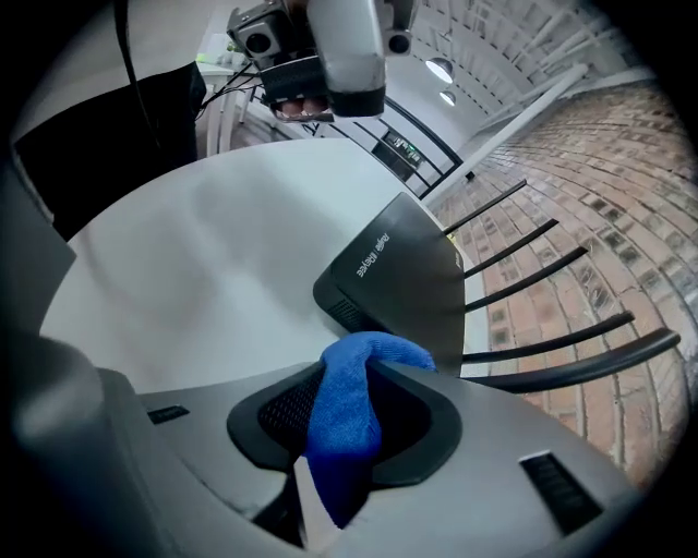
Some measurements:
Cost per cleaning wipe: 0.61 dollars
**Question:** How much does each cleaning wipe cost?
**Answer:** Each cleaning wipe costs 0.61 dollars.

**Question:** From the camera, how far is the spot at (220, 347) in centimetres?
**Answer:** 10.1 cm

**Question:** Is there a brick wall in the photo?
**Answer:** Yes, there is.

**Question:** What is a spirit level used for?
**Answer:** A spirit level is used to check whether a surface is perfectly horizontal or vertical.

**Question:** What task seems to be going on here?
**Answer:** The gripper seems to be wiping a router with a blue cloth.

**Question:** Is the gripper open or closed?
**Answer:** Closed on a cloth.

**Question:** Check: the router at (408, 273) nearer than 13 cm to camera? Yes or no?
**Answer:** no

